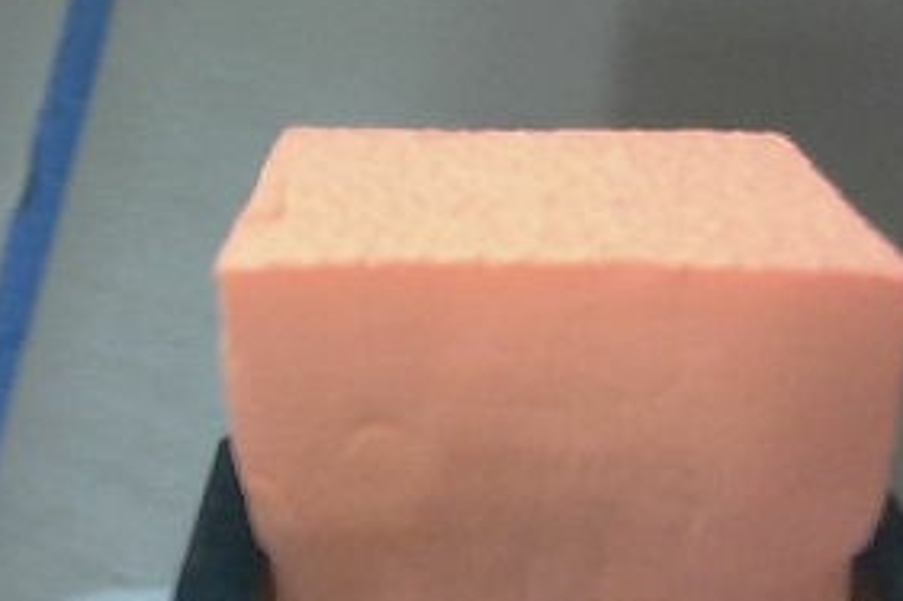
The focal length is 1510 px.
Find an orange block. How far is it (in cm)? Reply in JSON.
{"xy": [567, 387], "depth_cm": 12.5}
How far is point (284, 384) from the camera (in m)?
0.126
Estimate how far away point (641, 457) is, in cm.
12.5
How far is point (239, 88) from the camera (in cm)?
31.4
